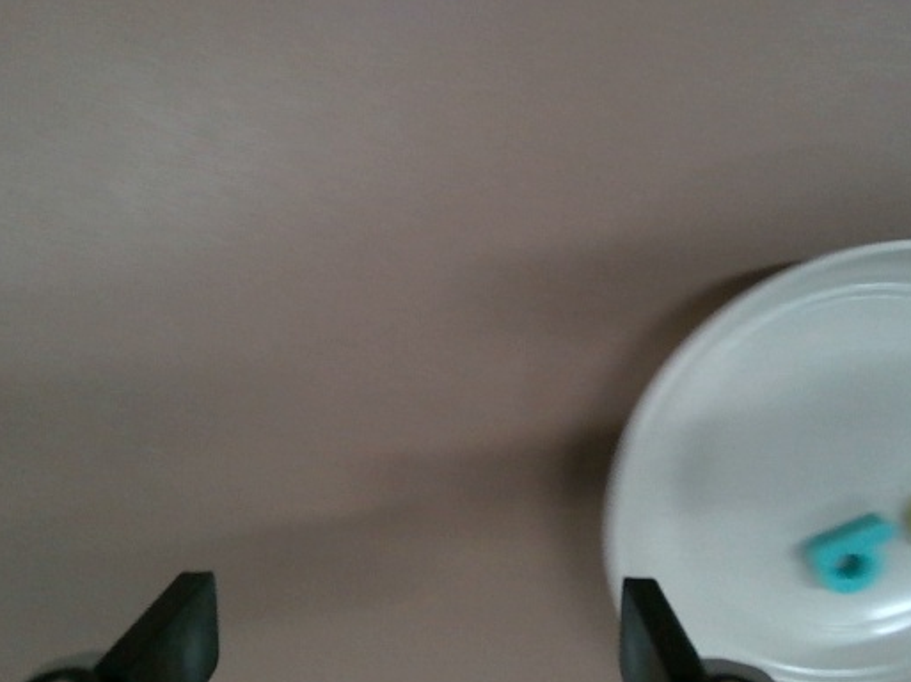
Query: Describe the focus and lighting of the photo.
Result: The photo is dim and slightly blurry, with soft shadows.
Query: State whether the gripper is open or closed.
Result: The gripper is open, with its two fingers spread apart.
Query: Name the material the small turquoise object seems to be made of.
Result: Probably plastic
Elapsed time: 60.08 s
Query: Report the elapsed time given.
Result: The elapsed time is 60.08 s.
Query: What is the forward (approach-axis) distance from the jaw tips to the beige plate @ column 748, row 375 in mm? No need to be exact.
Result: About 91 mm.
Query: Checking alignment with the beige plate @ column 748, row 375: does the arm go left or right?
Result: Right.
